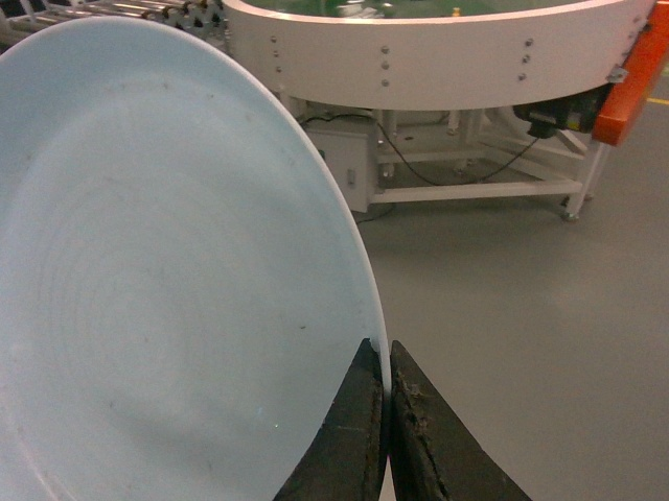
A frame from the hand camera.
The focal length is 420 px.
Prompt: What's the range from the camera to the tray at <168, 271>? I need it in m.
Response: The tray at <168, 271> sits about 0.129 meters away.

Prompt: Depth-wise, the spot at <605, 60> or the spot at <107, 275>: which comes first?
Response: The spot at <107, 275>, it seems.

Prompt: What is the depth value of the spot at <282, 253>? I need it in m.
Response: The depth is 0.108 meters.

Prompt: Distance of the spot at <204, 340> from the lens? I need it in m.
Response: 0.127 meters, roughly.

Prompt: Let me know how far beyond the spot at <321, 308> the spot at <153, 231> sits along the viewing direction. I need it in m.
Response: Roughly 0.025 meters.

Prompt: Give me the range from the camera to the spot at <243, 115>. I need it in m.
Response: That's 0.104 meters.

